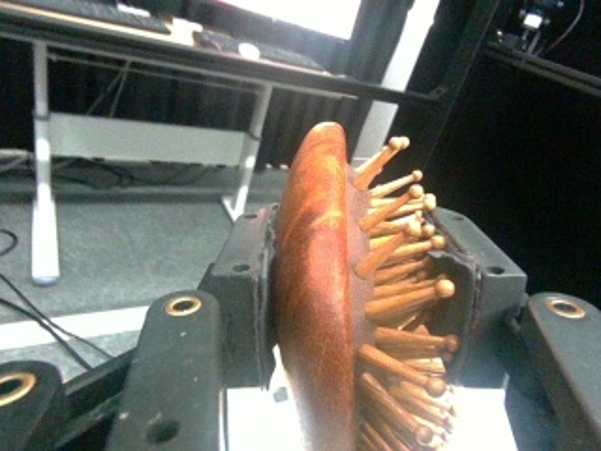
Check which of pixel column 421, row 294 and pixel column 121, row 335 is farther from the camera. Reply in plain English. For pixel column 421, row 294 versus pixel column 121, row 335, the deeper object is pixel column 121, row 335.
